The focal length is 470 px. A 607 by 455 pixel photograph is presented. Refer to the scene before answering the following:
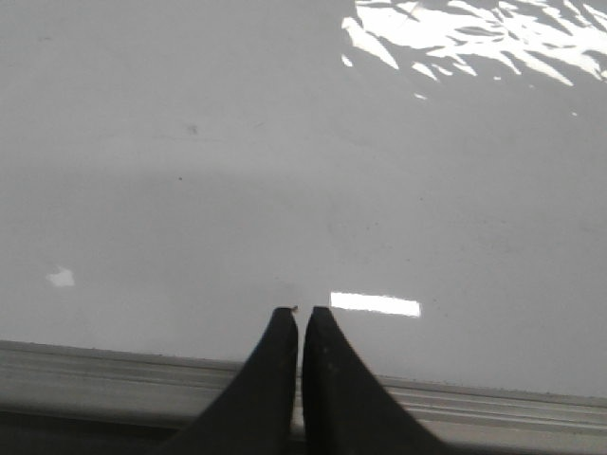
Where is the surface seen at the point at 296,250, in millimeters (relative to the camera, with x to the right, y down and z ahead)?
(-2, 14, 151)

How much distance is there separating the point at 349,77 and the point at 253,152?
4.3 cm

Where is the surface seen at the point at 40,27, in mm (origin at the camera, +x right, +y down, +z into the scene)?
(-91, -62, 162)

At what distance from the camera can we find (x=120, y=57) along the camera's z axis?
16.2 cm

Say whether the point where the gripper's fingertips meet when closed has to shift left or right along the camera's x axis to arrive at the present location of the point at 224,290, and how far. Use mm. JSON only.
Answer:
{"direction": "left", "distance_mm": 25}

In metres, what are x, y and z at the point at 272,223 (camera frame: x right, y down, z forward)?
(-0.010, 0.005, 0.152)

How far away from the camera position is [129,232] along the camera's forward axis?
6.02 inches

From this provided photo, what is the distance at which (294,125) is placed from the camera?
0.520 ft

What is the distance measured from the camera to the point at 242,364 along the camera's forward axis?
148mm

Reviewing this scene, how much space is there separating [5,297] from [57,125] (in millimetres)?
58

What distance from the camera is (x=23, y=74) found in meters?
0.159

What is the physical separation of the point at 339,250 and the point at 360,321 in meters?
0.023

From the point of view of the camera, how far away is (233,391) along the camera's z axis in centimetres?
7.7

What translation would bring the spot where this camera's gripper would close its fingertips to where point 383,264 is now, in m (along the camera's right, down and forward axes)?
(0.026, -0.015, 0.033)

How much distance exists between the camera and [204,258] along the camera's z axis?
0.497 feet

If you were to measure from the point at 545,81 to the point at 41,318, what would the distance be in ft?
0.624

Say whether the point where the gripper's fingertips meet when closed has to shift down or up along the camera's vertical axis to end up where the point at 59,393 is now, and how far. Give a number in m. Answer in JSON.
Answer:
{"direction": "down", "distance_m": 0.023}

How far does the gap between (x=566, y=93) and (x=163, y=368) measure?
6.59 inches

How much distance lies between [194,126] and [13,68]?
0.065 metres

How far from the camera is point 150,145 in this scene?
15.7 cm

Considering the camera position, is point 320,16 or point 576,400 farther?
point 320,16

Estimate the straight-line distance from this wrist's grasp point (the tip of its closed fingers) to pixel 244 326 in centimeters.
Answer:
3.8

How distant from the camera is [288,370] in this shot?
85mm
